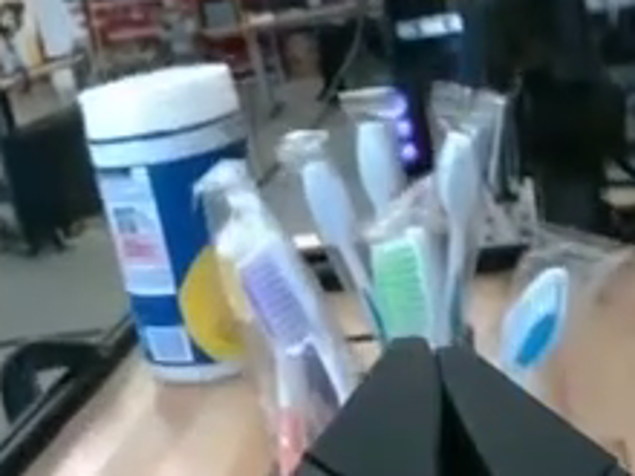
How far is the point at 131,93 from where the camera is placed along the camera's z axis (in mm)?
456

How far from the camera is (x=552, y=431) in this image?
81mm

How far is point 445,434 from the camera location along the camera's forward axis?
86mm

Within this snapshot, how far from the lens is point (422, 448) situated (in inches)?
3.07

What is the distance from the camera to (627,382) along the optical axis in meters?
0.393

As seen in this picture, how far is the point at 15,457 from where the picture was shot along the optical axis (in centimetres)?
43.0

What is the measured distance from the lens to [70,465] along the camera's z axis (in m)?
0.422

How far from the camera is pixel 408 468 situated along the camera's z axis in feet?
0.243
